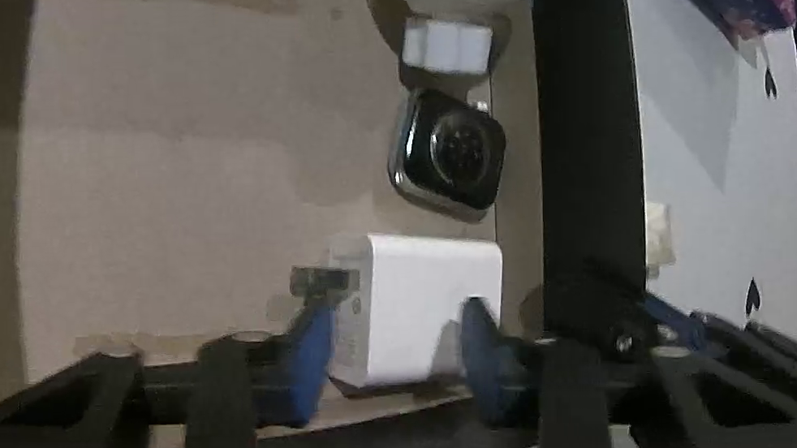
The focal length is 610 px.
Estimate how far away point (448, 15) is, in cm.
19.2
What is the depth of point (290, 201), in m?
0.186
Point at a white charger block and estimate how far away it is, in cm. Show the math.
Position in the image: (398, 328)
Edge pixels: (415, 237), (415, 381)
Size in pixels = 381 - 237 = 144 px
Actual size: about 4.3 cm
Distance = focal length * actual size / size in pixels = 610 * 4.3 / 144 = 18.2 cm
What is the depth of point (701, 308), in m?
0.327
